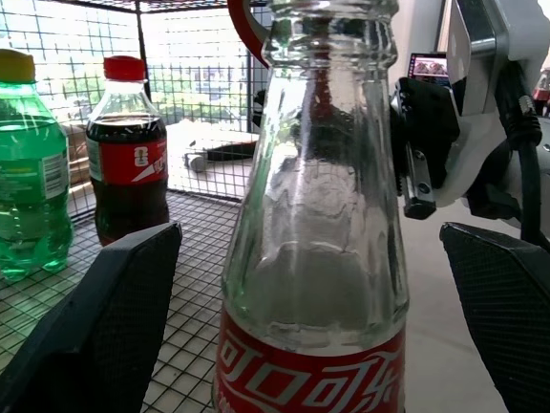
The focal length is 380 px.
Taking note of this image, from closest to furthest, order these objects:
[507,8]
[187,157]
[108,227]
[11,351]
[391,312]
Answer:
[391,312] → [507,8] → [11,351] → [108,227] → [187,157]

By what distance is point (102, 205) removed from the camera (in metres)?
0.309

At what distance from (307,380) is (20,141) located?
243mm

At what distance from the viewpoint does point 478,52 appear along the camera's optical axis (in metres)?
0.140

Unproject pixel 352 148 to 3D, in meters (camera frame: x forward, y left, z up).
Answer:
(0.091, -0.019, 0.014)

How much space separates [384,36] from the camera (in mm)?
89

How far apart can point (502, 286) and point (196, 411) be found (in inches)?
6.14

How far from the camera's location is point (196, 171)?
521mm

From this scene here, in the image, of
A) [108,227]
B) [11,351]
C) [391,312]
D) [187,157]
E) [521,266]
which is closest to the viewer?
[521,266]

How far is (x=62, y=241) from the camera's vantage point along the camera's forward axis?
0.942 feet

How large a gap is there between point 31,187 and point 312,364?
242 mm

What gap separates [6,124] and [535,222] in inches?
11.50

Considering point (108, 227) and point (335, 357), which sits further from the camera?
point (108, 227)

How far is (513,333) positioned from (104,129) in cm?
27.8

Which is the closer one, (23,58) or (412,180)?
(412,180)

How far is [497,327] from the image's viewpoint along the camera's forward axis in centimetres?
7.5

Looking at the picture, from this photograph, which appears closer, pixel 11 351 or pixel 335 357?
pixel 335 357

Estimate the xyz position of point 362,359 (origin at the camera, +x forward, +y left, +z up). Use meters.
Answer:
(0.086, -0.020, -0.035)

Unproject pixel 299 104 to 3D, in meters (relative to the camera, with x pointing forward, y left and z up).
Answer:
(0.090, -0.006, 0.024)

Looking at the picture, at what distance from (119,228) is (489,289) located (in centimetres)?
29.2

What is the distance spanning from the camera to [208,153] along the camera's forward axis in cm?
58.4

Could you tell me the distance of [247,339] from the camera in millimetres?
90

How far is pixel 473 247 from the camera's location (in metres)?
0.086
